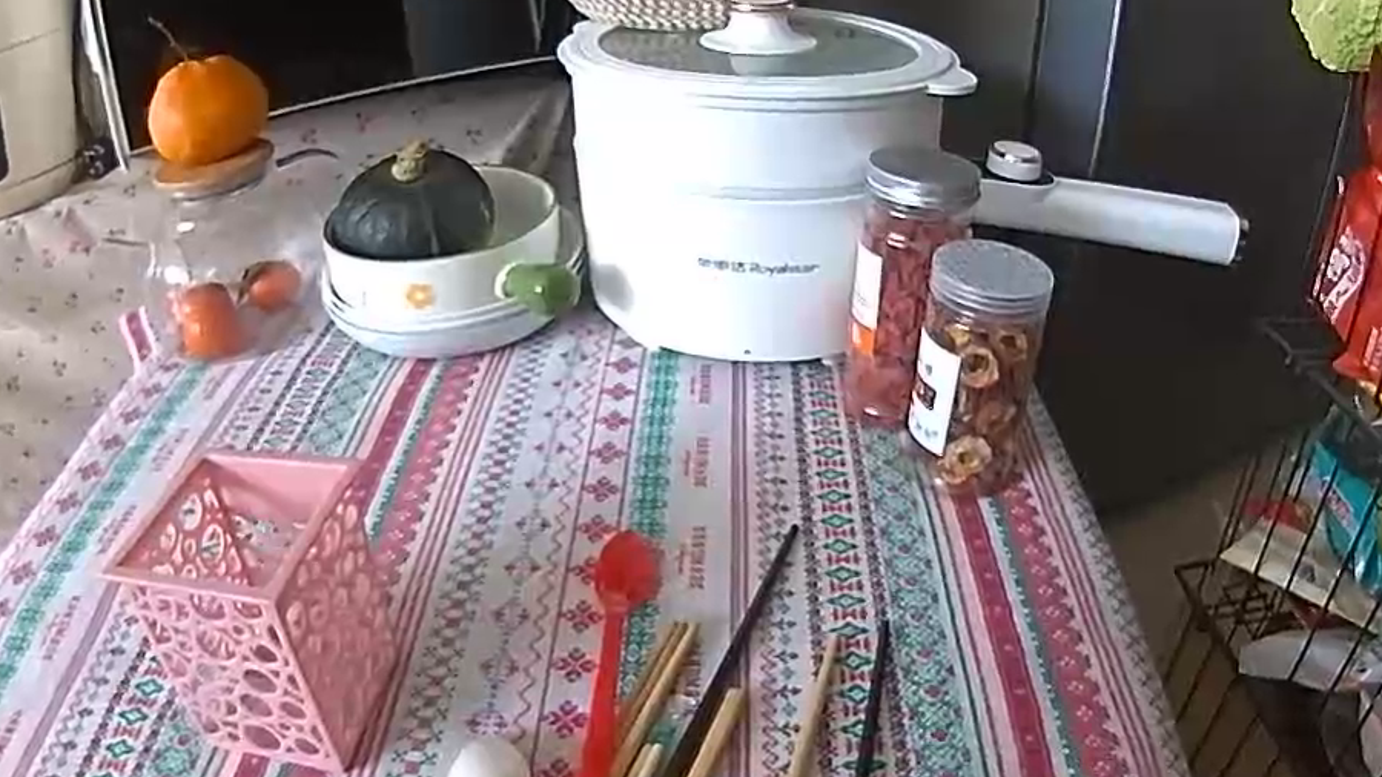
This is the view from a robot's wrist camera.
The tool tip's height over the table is 18.1 centimeters.
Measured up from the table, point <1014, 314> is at 10.6 centimeters.
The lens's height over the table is 29.3 centimeters.
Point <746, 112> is 16.6 centimeters above the table.
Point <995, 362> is 7.9 centimeters above the table.
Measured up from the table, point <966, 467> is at 1.5 centimeters.
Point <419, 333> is 3.4 centimeters above the table.
